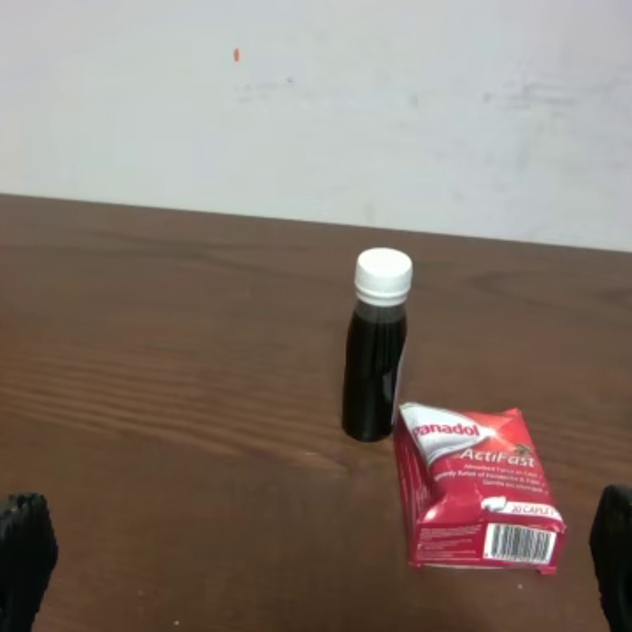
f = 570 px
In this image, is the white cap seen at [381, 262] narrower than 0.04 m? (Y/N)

Y.

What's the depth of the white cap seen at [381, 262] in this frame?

11.9 in.

